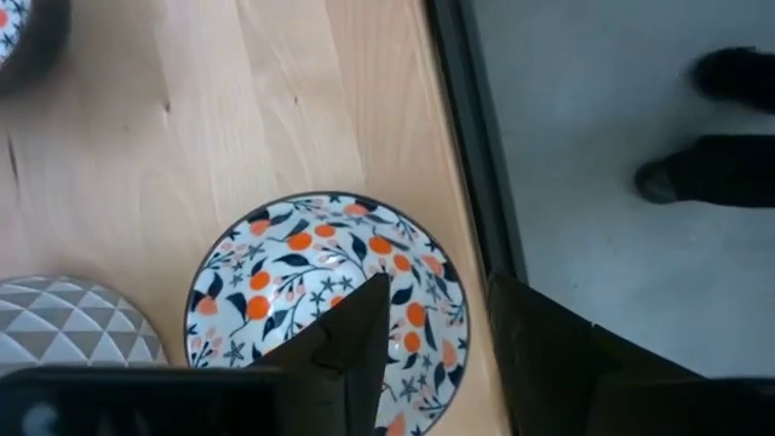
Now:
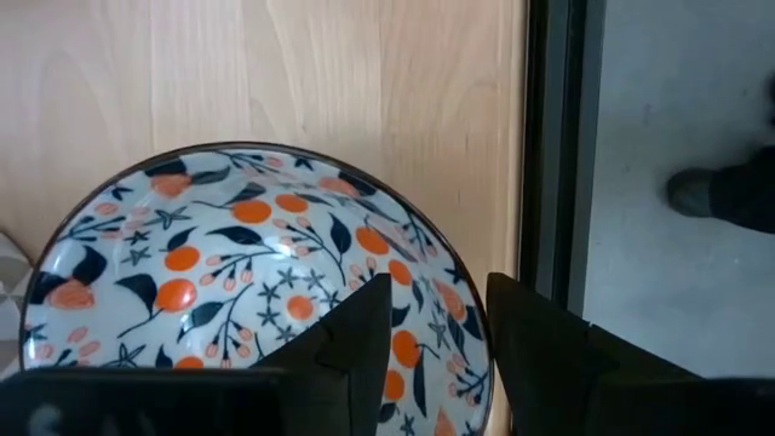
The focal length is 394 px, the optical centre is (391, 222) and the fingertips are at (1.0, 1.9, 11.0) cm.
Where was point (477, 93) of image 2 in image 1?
[421, 141]
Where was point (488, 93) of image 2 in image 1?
[428, 140]
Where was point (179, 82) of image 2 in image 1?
[229, 174]
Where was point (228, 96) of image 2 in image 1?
[261, 174]
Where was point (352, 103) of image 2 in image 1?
[342, 163]
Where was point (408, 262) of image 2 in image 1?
[405, 251]
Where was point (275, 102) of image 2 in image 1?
[292, 171]
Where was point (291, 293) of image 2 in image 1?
[332, 295]
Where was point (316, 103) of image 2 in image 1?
[318, 167]
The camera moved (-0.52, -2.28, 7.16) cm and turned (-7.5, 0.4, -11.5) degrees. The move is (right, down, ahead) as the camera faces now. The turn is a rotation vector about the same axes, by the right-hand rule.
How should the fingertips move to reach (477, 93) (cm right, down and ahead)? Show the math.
Match in image 1: (421, 141)
Lens distortion: small
Corrected for the turn = (421, 141) rotated by (7.5, -0.4, 11.5) degrees = (441, 94)
Parallax in x = 441 − 477 = -36 px
Pixels from centre = 441 − 391 = 50 px
Depth = (focal length × move right − pixels from centre × move ahead) / parallax = (394 × (-0.52) − 50 × 7.16) / (-36) = (-204.88 − 358) / (-36) = -562.88 / (-36) = 15.6 cm
Right of the camera = (x − centre x) × depth / focal length = (477 − 391) × 15.6 / 394 = 3.4 cm
Down from the camera = (y − centre y) × depth / focal length = (93 − 222) × 15.6 / 394 = -5.1 cm
Offset = (right, down, depth) − fingertips = (3.4, -5.1, 15.6) − (1.0, 1.9, 11.0) = (2.4, -7.0, 4.6) cm
Between the fingers? no
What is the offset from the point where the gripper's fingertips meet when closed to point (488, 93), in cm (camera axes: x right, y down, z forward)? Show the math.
Match in image 1: (428, 140)
Lens distortion: small
Corrected for the turn = (428, 140) rotated by (7.5, -0.4, 11.5) degrees = (448, 94)
Parallax in x = 448 − 488 = -40 px
Pixels from centre = 448 − 391 = 57 px
Depth = (focal length × move right − pixels from centre × move ahead) / parallax = (394 × (-0.52) − 57 × 7.16) / (-40) = (-204.88 − 408.12) / (-40) = -613 / (-40) = 15.3 cm
Right of the camera = (x − centre x) × depth / focal length = (488 − 391) × 15.3 / 394 = 3.8 cm
Down from the camera = (y − centre y) × depth / focal length = (93 − 222) × 15.3 / 394 = -5.0 cm
Offset = (right, down, depth) − fingertips = (3.8, -5.0, 15.3) − (1.0, 1.9, 11.0) = (2.8, -6.9, 4.3) cm
Between the fingers? no
